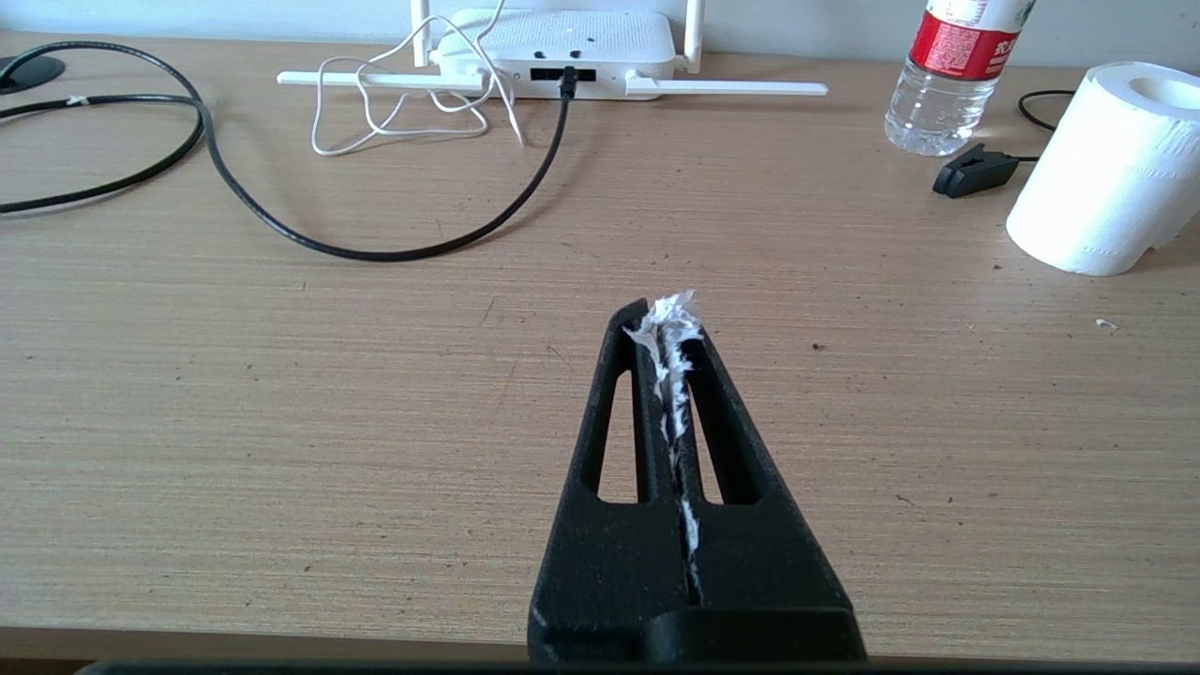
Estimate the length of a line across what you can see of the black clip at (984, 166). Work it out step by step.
Physical span ≈ 6.5 cm
Edges: (934, 180), (1019, 158)
Apparent span = √((1019 − 934)² + (180 − 158)²) = 88 px
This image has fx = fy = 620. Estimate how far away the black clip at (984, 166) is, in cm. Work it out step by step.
Distance from the camera = focal length × physical span / apparent span = 620 × 6.5 / 88 = 45.8 cm
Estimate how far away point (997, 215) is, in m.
0.431
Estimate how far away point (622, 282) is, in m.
0.371
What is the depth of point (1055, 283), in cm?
38.5
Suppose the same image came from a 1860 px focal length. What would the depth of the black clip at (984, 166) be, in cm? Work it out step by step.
Distance from the camera = focal length × physical span / apparent span = 1860 × 6.5 / 88 = 137.4 cm
